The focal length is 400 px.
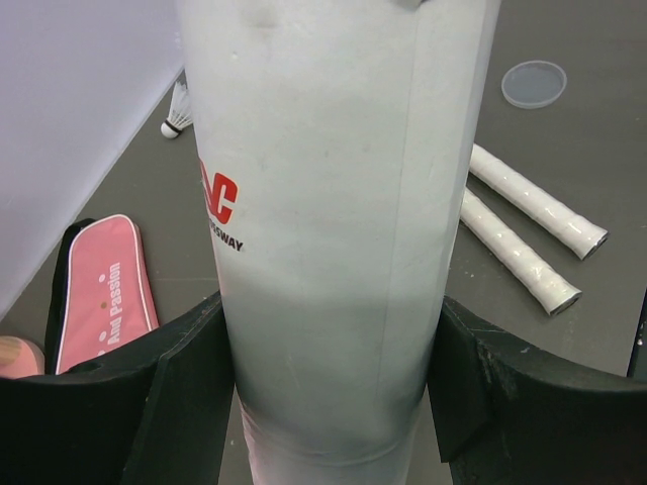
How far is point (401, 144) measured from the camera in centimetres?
6.8

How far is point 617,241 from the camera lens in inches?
13.66

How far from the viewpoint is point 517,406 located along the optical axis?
67 mm

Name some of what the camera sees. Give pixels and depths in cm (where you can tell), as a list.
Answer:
- clear round lid (534, 84)
- white tube (324, 202): 7.2 cm

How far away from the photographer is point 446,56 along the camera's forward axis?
6.4 centimetres

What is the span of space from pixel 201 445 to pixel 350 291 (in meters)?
0.057

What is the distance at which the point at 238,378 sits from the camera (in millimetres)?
119

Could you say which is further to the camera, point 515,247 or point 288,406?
point 515,247

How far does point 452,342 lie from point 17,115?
66.3 cm

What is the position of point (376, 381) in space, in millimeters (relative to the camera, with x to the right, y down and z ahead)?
(12, 34, 98)

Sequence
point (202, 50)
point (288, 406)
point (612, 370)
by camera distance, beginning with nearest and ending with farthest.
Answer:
point (202, 50)
point (288, 406)
point (612, 370)

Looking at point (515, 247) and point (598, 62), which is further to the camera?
point (598, 62)

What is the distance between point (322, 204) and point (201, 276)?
43.4 centimetres

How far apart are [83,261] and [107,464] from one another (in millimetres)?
537

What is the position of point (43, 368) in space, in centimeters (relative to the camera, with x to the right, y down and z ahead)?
(-34.2, 15.0, 46.9)

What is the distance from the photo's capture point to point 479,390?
8.3cm

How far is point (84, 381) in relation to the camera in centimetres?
6.1

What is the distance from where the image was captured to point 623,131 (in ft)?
1.276
